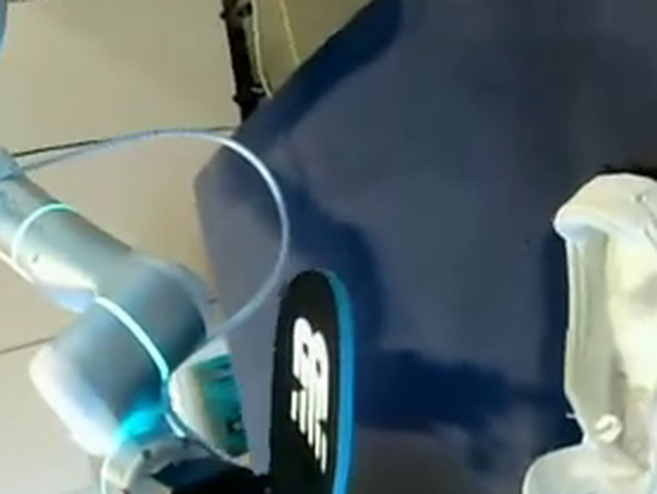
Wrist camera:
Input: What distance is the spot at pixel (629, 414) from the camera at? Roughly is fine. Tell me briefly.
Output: Looks like 25 cm.
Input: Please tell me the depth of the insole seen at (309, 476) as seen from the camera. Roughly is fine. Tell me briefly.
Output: I'd estimate 19 cm.
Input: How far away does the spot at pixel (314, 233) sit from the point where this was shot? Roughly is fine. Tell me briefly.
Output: 69 cm, roughly.
